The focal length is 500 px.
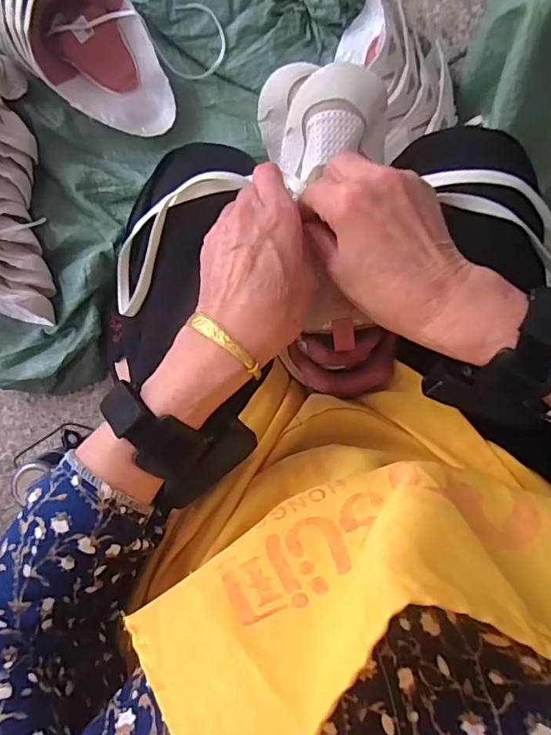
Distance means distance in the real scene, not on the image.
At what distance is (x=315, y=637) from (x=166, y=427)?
0.130 m

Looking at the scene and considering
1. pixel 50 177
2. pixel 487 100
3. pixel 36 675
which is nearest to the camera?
pixel 36 675

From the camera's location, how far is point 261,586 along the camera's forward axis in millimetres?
252

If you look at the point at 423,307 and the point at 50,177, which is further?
the point at 50,177

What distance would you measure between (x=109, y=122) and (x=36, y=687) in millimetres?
744

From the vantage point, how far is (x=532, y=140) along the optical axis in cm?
70.5

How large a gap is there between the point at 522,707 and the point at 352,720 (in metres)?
0.068

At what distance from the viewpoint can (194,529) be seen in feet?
1.112

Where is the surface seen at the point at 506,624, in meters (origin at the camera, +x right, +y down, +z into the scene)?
(0.075, 0.085, 0.169)

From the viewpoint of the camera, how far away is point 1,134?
701mm

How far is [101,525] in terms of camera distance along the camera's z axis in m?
0.271

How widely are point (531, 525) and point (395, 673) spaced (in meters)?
0.105

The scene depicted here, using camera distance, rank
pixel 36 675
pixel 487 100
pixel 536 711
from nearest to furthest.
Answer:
pixel 536 711 < pixel 36 675 < pixel 487 100

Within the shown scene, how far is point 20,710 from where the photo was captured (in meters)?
0.223

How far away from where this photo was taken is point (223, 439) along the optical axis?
0.327m

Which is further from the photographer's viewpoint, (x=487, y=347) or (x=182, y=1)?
(x=182, y=1)

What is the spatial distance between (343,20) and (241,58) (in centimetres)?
16.2

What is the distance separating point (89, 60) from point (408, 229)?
0.686 metres

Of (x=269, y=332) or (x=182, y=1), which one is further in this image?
(x=182, y=1)

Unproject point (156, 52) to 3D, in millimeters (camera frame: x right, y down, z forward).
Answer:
(-177, -460, 737)

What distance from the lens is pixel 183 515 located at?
1.141 ft

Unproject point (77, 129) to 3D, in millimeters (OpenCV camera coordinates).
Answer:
(-312, -371, 777)

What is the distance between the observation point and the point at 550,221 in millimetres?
423
